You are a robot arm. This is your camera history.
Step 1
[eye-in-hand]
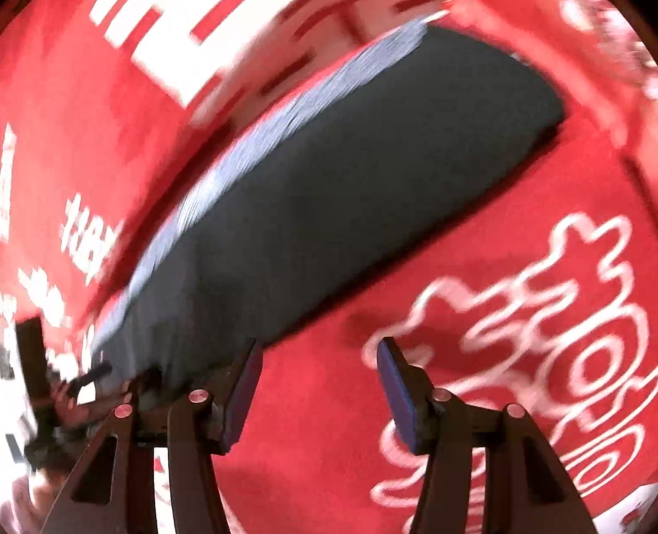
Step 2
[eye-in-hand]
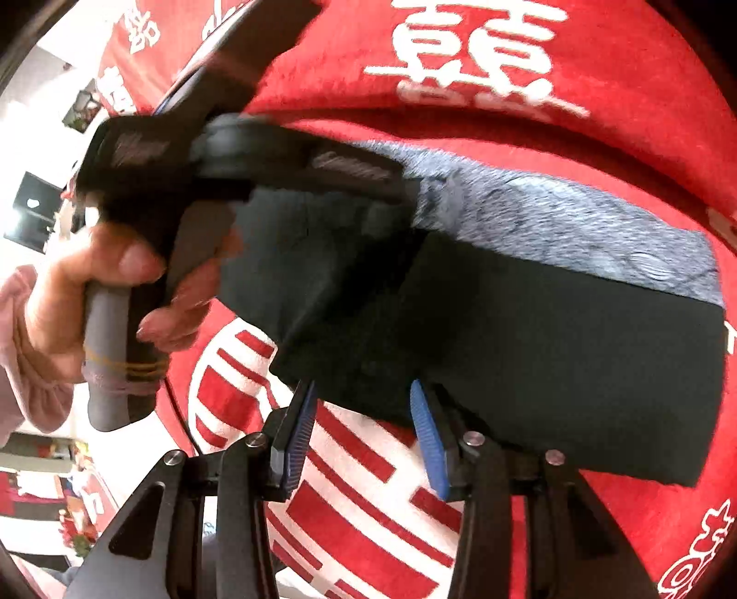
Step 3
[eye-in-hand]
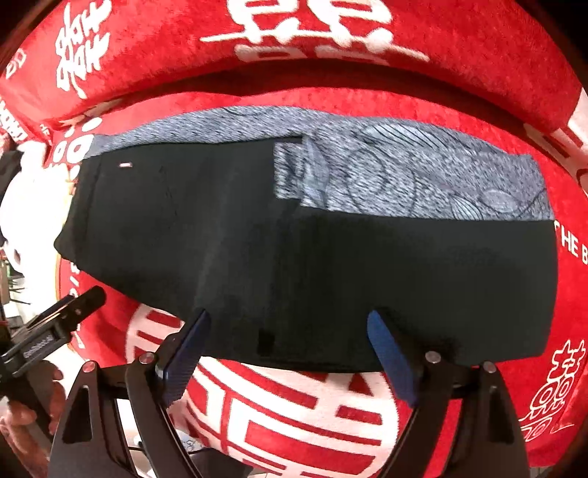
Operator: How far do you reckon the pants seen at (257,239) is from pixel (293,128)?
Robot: 94 millimeters.
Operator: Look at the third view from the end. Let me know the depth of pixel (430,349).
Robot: 128 millimeters.
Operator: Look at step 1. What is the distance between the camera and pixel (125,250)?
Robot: 353 millimeters.
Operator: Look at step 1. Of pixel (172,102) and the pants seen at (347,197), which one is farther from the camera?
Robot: Pixel (172,102).
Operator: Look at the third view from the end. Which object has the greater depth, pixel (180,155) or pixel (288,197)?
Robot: Pixel (180,155).
